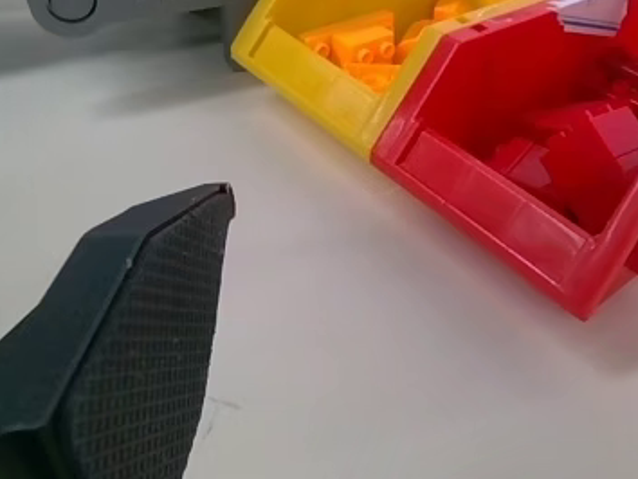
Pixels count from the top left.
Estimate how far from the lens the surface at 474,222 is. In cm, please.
27.9

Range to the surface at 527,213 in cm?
26.5

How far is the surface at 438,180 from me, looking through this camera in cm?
29.2

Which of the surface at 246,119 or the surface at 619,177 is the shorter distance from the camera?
surface at 619,177

